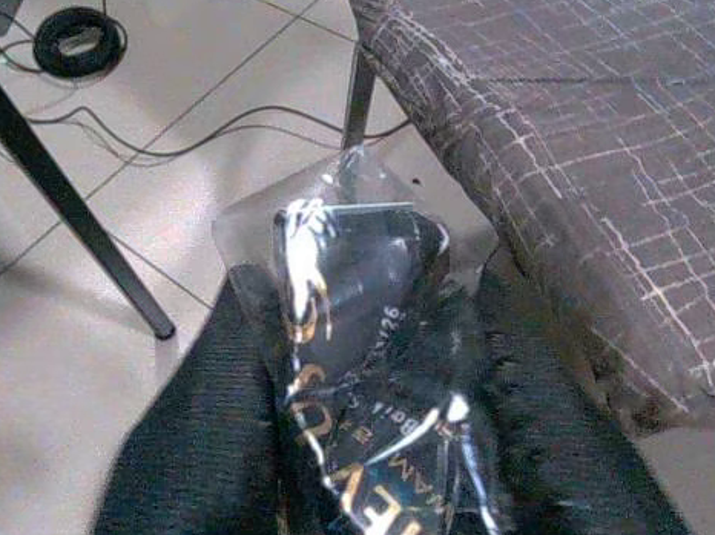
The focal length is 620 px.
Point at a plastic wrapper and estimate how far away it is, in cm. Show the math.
Pixel: (350, 282)
Endpoints: (278, 413), (484, 364)
Size in the image = sqrt((484 - 278)^2 + (413 - 364)^2) = 212 px
Actual size ≈ 2.4 cm
Distance = focal length * actual size / size in the image = 620 * 2.4 / 212 = 7.0 cm
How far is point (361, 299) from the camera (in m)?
0.07
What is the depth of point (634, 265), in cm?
34.4
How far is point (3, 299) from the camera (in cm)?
84.0
